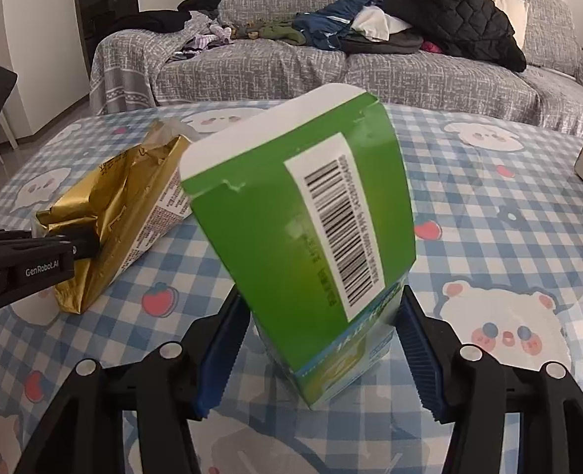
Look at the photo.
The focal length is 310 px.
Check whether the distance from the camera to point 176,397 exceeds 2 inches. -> yep
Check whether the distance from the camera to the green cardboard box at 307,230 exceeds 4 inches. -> nope
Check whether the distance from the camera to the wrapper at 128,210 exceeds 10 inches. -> nope
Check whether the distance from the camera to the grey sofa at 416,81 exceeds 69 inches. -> nope
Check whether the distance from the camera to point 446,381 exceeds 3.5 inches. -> nope
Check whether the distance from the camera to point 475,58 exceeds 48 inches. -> nope
